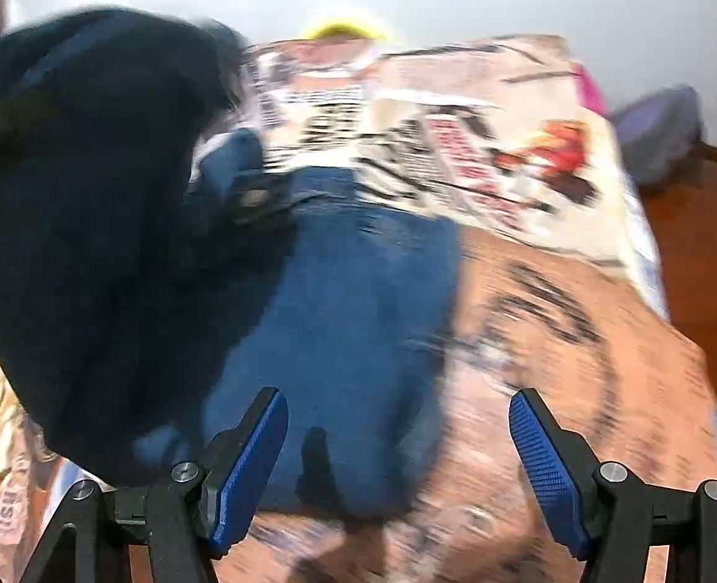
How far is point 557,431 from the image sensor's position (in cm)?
8.0

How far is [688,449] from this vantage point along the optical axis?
15.5 centimetres

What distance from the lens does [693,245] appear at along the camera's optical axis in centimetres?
85.6

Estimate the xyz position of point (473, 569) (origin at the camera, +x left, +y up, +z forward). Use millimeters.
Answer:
(-48, -123, 131)

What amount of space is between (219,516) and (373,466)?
0.098 metres

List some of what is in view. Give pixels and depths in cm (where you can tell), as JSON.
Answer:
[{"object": "patterned bedspread", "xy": [531, 323], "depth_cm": 20.3}, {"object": "jeans", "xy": [339, 336]}]

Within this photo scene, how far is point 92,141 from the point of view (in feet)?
0.355

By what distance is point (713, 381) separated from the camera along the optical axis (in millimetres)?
610

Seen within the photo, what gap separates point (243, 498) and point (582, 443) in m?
0.079

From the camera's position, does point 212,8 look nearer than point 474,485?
No

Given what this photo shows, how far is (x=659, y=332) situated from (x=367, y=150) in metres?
0.339

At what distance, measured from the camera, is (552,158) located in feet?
1.378

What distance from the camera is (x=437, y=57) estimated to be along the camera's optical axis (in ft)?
1.685

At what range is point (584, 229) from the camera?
354 millimetres

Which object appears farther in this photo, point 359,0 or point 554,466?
point 359,0

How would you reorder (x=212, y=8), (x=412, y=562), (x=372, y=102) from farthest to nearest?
(x=212, y=8) → (x=372, y=102) → (x=412, y=562)

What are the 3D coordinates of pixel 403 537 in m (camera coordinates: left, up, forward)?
(-0.018, -0.110, 0.145)
